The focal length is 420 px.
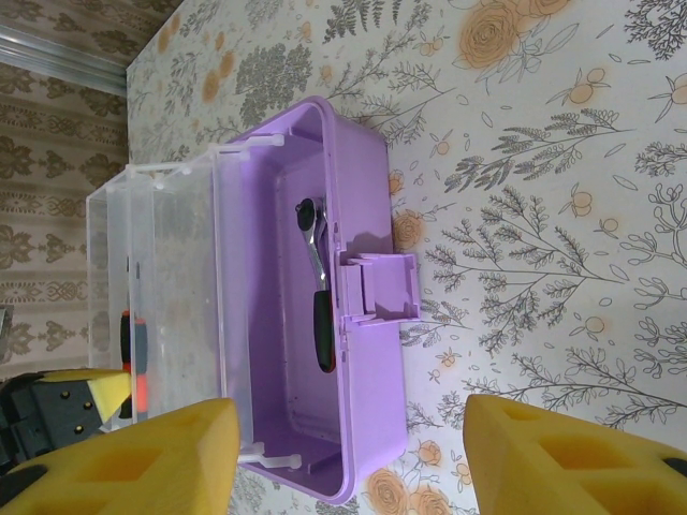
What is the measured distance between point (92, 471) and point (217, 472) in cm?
2.3

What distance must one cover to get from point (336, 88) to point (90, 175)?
1.884 feet

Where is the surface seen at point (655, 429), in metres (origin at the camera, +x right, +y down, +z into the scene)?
(0.155, 0.087, 0.208)

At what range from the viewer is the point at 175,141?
0.58 metres

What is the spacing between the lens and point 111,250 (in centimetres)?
40.0

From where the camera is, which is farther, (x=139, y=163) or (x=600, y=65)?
(x=139, y=163)

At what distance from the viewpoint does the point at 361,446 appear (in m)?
0.26

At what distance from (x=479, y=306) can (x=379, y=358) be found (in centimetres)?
7.5

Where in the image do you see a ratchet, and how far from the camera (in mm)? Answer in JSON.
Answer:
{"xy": [318, 311], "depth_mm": 351}

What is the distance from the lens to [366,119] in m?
0.34

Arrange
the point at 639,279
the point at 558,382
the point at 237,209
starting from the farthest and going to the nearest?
1. the point at 237,209
2. the point at 558,382
3. the point at 639,279

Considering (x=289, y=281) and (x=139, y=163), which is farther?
(x=139, y=163)

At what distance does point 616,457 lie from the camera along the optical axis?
6.5 cm

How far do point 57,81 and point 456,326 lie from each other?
0.80 m

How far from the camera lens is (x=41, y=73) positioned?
698 mm

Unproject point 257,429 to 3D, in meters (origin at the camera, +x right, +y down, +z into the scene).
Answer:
(-0.078, 0.151, 0.365)

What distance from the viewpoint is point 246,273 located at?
0.38 metres

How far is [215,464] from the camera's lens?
7.9cm
